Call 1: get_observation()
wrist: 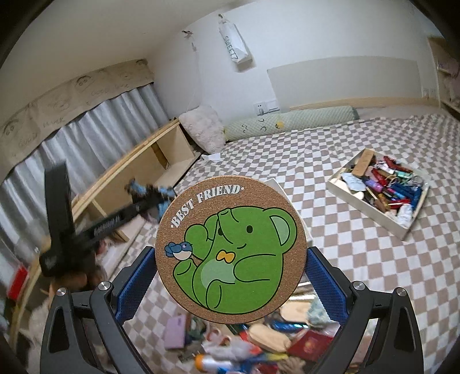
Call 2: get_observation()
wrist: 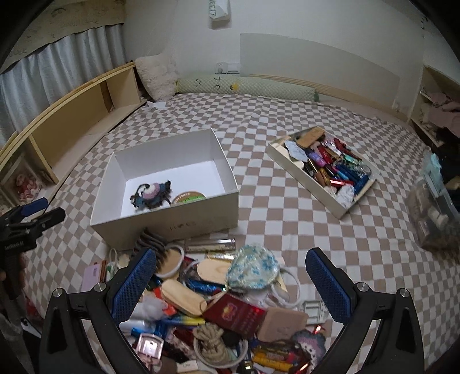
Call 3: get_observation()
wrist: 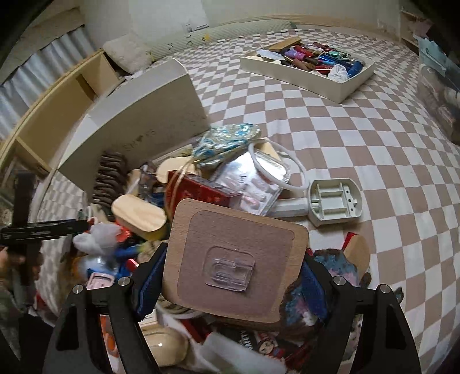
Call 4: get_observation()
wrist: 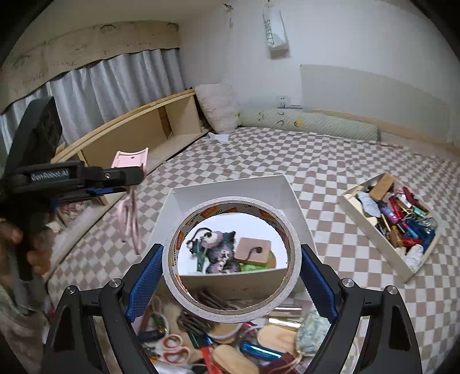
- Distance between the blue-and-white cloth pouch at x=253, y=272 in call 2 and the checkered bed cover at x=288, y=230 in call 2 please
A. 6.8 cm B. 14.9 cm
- B.
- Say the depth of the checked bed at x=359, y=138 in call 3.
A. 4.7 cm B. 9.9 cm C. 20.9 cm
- C.
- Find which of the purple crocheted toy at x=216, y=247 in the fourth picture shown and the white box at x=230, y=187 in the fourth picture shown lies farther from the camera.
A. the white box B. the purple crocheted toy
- A.
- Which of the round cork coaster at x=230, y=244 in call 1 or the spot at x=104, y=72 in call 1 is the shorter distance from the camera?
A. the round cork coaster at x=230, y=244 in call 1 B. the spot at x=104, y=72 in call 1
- A.
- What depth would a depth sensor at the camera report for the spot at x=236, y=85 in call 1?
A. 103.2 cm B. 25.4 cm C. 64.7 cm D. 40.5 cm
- A.
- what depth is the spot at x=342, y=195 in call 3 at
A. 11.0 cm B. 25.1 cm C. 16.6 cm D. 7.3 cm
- C.
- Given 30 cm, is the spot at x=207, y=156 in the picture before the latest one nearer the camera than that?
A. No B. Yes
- B.
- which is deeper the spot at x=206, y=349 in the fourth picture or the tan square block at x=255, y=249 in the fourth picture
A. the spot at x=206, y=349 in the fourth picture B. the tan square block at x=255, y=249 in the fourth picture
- B.
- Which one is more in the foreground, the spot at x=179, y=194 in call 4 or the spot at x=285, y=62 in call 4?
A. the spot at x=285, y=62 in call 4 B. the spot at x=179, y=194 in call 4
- B.
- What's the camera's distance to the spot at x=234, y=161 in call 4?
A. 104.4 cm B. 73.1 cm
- B.
